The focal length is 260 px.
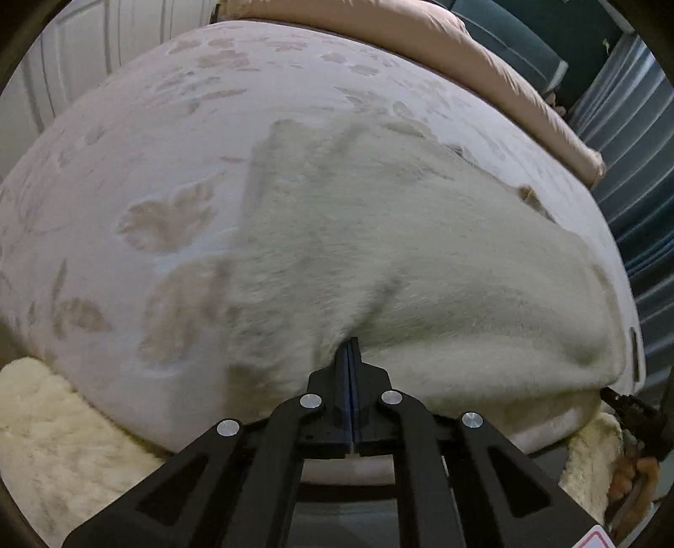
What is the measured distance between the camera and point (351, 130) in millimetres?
220

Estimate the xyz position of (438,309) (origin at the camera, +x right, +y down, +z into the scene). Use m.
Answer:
(0.062, 0.016, 0.154)

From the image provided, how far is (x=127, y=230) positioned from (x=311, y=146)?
154mm

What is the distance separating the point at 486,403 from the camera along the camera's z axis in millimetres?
140

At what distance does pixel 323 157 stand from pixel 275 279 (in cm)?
11.1

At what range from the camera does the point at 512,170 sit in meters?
0.363

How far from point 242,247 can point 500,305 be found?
189mm

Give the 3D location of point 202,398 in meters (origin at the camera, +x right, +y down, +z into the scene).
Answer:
(-0.071, 0.060, 0.112)

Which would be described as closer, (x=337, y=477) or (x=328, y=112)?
(x=337, y=477)

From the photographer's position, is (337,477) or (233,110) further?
(233,110)

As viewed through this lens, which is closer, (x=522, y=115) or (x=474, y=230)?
(x=474, y=230)

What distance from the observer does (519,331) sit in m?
0.170

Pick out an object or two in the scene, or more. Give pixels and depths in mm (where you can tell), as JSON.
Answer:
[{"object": "fluffy cream rug", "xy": [55, 434]}, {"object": "long pink pillow", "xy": [485, 54]}, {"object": "bed", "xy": [138, 139], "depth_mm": 153}, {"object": "cream knit garment", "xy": [400, 253], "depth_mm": 164}]

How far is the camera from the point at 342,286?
14.4 cm

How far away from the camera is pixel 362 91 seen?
0.980ft

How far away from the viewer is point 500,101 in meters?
0.594

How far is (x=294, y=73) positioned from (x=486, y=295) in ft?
1.192

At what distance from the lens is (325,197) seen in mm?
170
